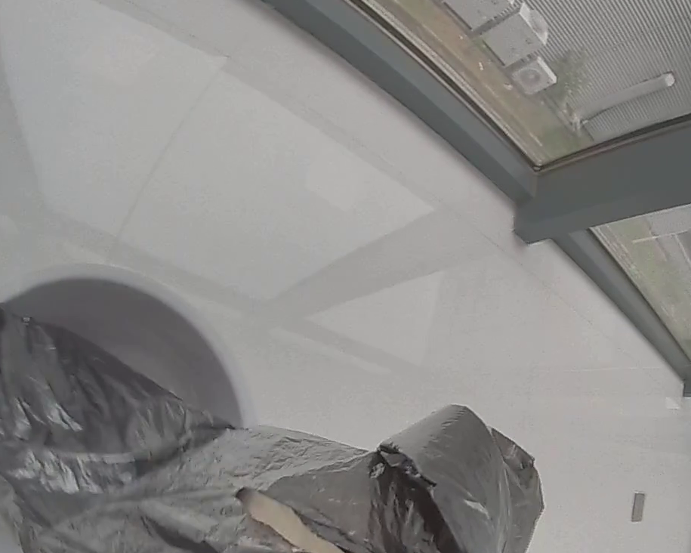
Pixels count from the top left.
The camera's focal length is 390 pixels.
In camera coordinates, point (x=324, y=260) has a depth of 60.4 cm.
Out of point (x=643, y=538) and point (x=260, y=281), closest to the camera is point (x=260, y=281).
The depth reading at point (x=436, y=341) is 67.2 cm.
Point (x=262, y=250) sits 56.2 cm from the camera.
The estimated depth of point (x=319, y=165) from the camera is 63.2 cm.
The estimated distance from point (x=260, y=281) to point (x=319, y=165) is 20.7 cm.
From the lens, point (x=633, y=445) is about 100.4 cm away.
